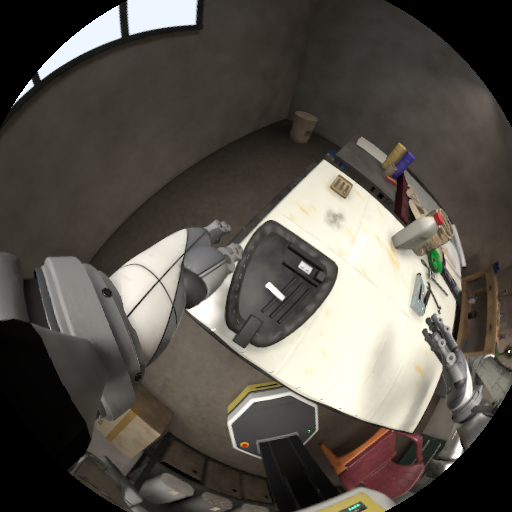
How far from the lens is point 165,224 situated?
49.52 inches

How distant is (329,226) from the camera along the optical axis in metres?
0.503

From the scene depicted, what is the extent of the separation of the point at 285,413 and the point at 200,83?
2.324 m

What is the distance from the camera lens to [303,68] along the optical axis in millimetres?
1286

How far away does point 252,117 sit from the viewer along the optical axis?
1.635 m

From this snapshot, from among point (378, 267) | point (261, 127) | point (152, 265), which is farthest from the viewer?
point (261, 127)

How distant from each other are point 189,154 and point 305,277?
163.1 cm

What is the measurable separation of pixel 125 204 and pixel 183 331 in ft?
3.727

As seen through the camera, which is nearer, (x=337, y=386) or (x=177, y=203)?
(x=337, y=386)

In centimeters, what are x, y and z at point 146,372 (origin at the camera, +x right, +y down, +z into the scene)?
(-77.1, 82.0, 84.5)

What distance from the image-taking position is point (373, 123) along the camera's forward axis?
1.413 m

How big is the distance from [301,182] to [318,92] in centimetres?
234.6

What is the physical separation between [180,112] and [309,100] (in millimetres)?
1941

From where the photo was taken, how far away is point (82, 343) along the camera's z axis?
0.056 ft

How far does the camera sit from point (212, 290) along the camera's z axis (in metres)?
0.093

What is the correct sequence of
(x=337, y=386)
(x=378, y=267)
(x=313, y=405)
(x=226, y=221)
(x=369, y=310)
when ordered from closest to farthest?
(x=337, y=386) < (x=369, y=310) < (x=378, y=267) < (x=313, y=405) < (x=226, y=221)

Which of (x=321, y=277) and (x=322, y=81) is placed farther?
(x=322, y=81)

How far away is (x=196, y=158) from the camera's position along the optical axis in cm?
150.0

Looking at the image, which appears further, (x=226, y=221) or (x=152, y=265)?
(x=226, y=221)

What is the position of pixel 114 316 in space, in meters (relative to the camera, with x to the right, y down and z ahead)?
(-0.043, 0.018, 0.038)

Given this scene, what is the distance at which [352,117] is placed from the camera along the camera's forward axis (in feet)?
5.072

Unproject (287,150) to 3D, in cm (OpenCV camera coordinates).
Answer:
(37.9, -127.0, 178.7)

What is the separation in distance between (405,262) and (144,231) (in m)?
1.690
